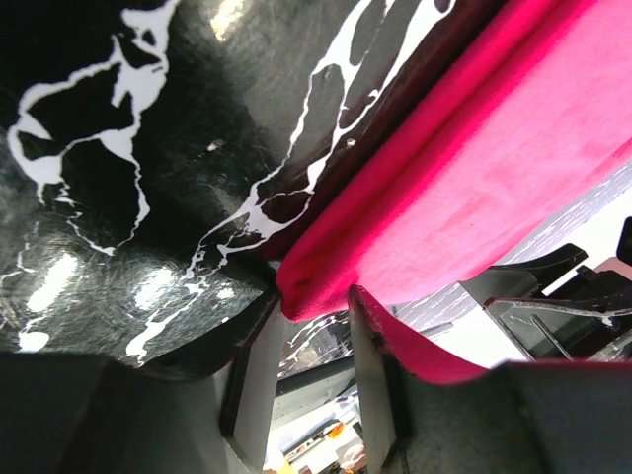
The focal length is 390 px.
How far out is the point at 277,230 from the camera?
117 millimetres

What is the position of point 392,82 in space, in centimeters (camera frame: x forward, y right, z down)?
(9.3, 1.8, -3.8)

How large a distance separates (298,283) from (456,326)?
75.9 cm

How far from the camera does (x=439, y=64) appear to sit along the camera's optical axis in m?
0.098

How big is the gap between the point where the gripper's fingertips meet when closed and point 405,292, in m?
0.059

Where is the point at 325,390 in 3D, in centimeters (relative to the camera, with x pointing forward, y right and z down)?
(43.9, 0.9, 17.1)

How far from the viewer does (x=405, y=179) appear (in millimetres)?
107

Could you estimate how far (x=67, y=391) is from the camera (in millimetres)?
32

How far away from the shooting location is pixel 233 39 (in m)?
0.062

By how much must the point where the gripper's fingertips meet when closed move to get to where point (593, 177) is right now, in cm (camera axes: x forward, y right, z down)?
(9.4, 17.9, -6.0)

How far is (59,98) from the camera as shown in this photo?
0.179 ft

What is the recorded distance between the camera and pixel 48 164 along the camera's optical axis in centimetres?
6.1

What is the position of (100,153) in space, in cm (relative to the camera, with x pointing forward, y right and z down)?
(6.5, -3.7, -1.5)

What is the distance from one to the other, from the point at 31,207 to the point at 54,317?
0.037 m

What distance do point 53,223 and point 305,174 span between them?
5.8 cm

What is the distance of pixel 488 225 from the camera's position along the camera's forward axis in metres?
0.184

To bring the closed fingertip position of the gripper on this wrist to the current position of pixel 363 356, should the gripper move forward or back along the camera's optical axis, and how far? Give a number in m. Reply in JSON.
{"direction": "back", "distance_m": 0.035}

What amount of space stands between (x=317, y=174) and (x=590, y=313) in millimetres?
273

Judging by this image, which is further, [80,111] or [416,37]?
[416,37]

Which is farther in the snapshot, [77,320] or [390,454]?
[77,320]

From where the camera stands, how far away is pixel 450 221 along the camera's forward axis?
157mm

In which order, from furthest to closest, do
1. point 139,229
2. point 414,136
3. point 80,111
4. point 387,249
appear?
point 387,249 → point 414,136 → point 139,229 → point 80,111

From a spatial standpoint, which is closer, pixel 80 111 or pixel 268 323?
pixel 80 111

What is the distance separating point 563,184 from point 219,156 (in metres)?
0.197

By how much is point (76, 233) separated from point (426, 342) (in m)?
0.078

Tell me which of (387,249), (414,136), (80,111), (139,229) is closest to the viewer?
(80,111)

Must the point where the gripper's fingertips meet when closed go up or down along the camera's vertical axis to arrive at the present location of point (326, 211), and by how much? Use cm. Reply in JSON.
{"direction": "up", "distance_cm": 2.8}
